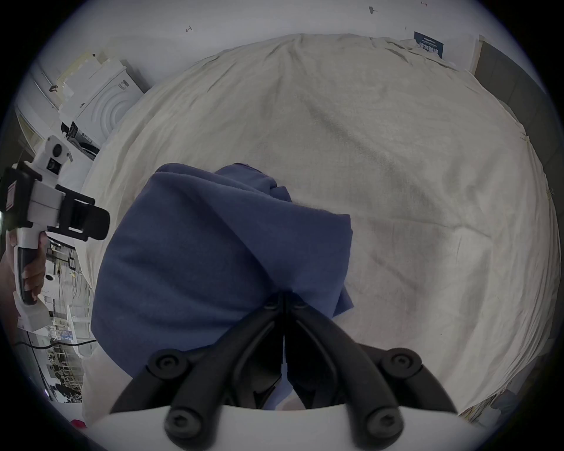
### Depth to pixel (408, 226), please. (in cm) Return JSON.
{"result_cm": 10.6}

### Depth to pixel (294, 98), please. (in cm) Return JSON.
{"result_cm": 17.4}

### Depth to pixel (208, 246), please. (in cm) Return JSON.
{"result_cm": 10.3}

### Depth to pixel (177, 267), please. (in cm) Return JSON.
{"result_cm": 10.1}

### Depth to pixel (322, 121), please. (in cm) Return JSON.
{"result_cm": 15.3}

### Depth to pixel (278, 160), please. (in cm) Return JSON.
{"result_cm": 14.7}

